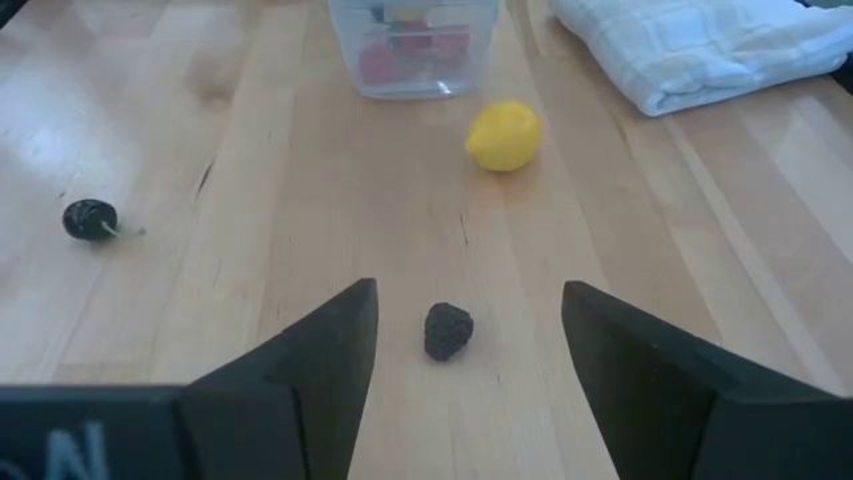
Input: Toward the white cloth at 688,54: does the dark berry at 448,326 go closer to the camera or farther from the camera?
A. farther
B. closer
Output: A
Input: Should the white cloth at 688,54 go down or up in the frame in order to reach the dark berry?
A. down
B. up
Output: A
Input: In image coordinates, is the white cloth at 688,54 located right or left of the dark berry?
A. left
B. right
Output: B
